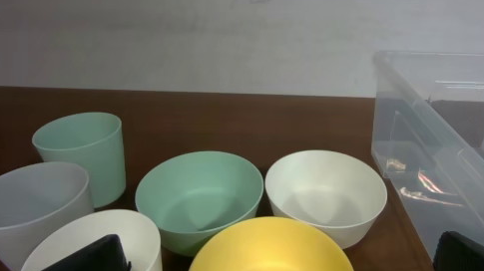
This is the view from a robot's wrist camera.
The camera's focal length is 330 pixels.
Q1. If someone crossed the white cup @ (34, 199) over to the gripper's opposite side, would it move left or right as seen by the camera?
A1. right

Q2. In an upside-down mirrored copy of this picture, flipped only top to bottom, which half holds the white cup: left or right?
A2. left

